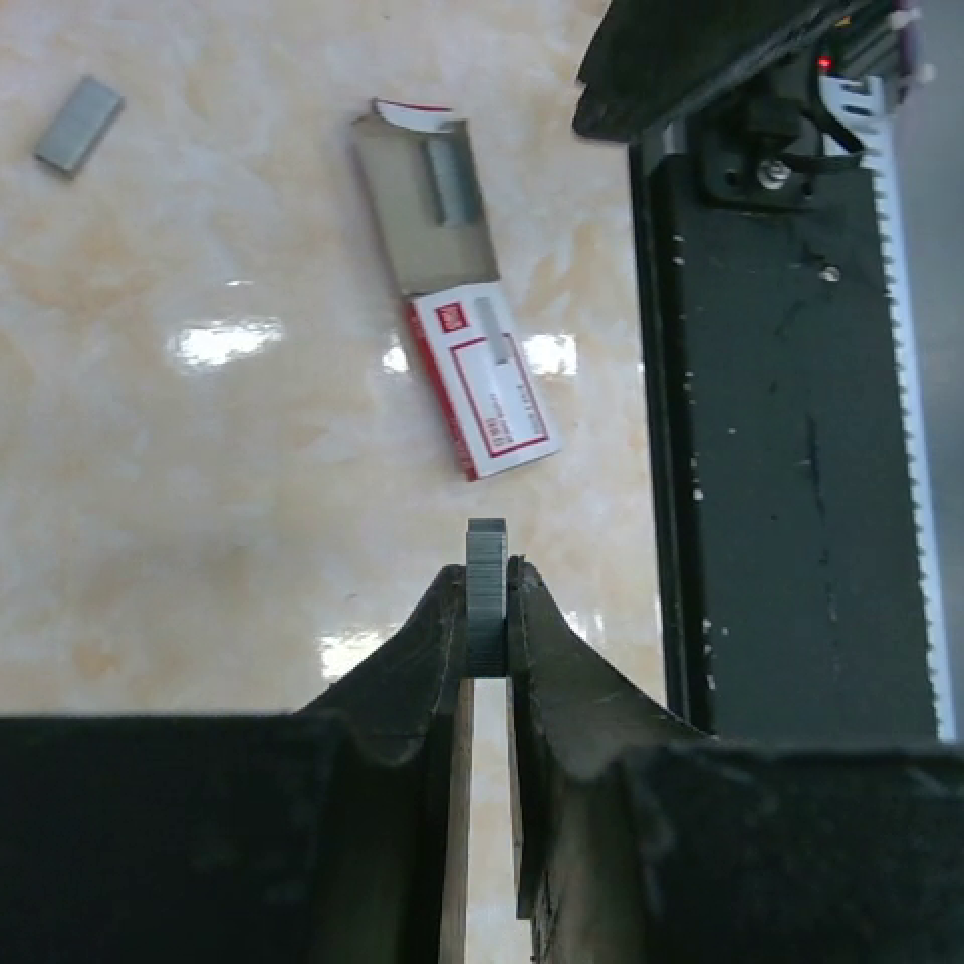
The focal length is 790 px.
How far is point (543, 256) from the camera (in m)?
0.320
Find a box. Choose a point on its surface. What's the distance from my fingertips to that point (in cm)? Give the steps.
Where the fingertips would meet: at (489, 584), depth ≈ 14.9 cm
Box: at (414, 149), depth ≈ 30.7 cm
Forward = object depth − fingertip depth = 30.7 − 14.9 = 15.8 cm
Right of the fingertips ≈ -2.8 cm
Down from the fingertips ≈ -15.0 cm
Straight-line distance = √(forward² + right² + down²) = √(15.8² + (-2.8)² + (-15.0)²) = 22.0 cm
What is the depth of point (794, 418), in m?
0.347
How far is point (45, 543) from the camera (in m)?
0.248
